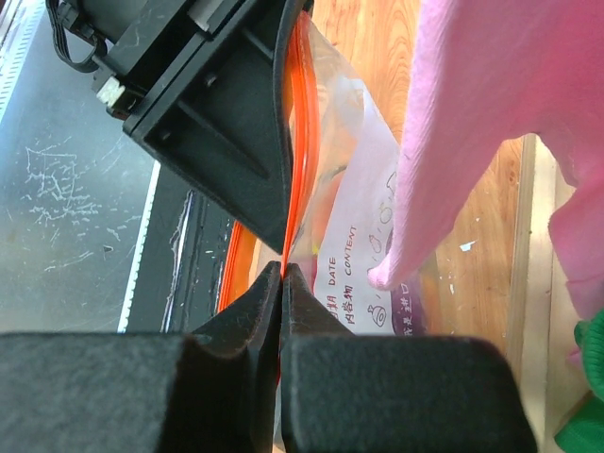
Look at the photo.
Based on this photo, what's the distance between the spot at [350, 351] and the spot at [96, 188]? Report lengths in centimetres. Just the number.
54
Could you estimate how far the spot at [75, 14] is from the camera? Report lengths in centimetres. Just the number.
15
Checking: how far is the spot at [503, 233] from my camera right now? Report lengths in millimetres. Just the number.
332
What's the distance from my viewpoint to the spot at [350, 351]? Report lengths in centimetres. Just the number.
3
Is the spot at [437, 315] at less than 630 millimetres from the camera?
yep
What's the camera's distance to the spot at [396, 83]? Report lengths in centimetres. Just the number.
42
